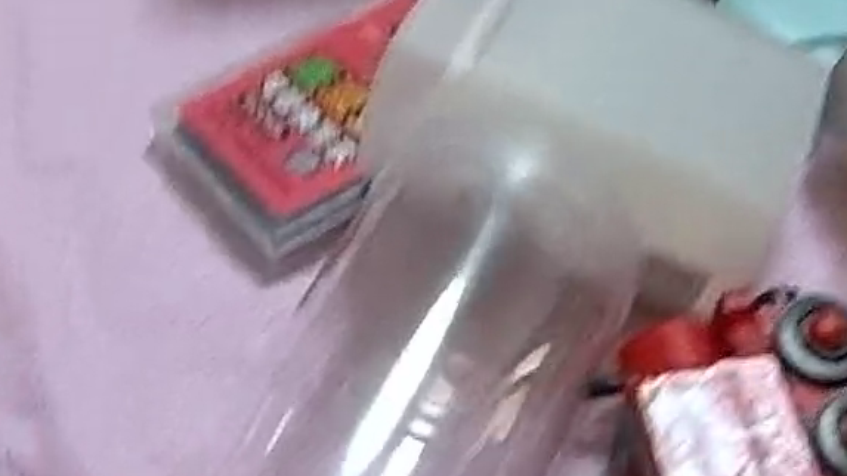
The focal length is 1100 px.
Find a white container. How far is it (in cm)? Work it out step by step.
Position in the image: (541, 28)
Edges: (407, 21), (793, 197)
Span in the image = √((793 - 407)² + (197 - 21)²) = 424 px
Physical span ≈ 8.0 cm
Distance from the camera = focal length × physical span / span in the image = 1100 × 8.0 / 424 = 20.8 cm
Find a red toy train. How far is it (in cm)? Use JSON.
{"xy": [754, 429], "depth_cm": 17.4}
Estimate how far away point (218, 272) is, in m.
0.238
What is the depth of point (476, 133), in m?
0.203
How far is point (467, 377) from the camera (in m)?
0.200
